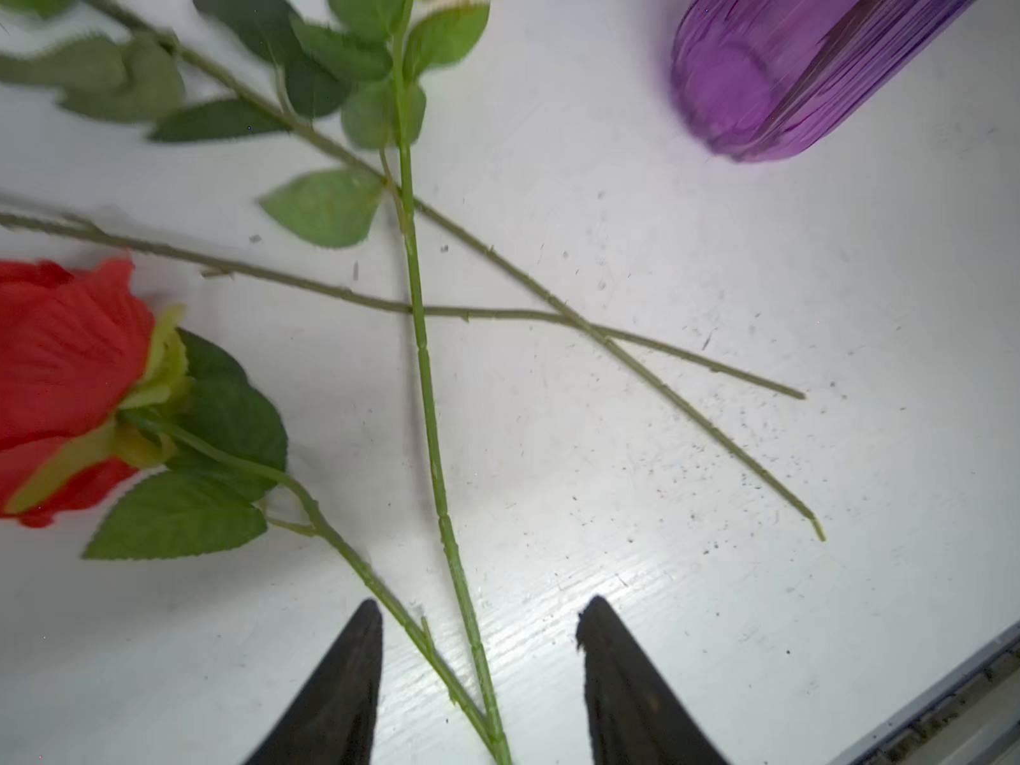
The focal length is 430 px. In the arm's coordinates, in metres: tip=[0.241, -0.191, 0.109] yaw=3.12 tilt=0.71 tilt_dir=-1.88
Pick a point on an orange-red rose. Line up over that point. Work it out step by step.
Orange-red rose: at (4, 384)
Going straight down, the gripper lands at: (423, 546)
Gap right in the picture: about -0.127 m
Gap up in the picture: about 0.054 m
Picture right, in the arm's axes = (cos(yaw), sin(yaw)) = (cos(3.12), sin(3.12)) = (-1.000, 0.022)
Picture up, in the arm's axes = (-sin(yaw), cos(yaw)) = (-0.022, -1.000)
Move = gap right * picture right + gap up * picture up = -0.127 * (-1.000, 0.022) + 0.054 * (-0.022, -1.000) = (0.126, -0.057) m
Target = tip + move = (0.241, -0.191) + (0.126, -0.057) = (0.367, -0.248) m
Length of the move = sqrt(0.126^2 + (-0.057)^2) = 0.138 m
Lined up before moving (within 0.02 m)? 0.138 >= 0.02, so no
